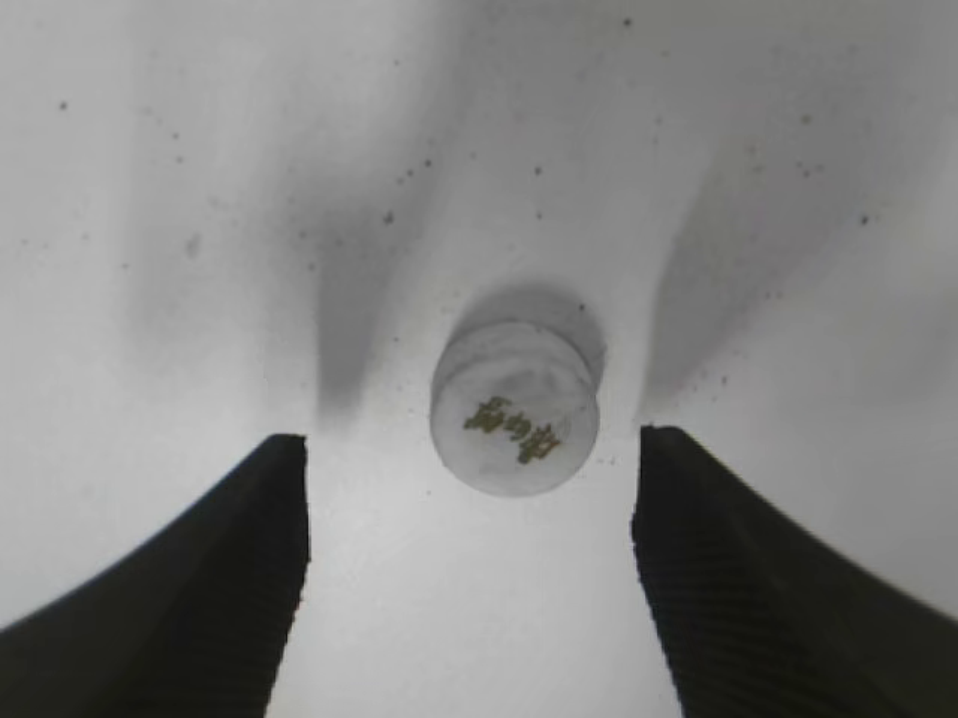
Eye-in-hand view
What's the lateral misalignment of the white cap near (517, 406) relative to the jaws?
right by 0.7 cm
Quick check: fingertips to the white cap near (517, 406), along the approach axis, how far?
0.8 cm
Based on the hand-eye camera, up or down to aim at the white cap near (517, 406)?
up
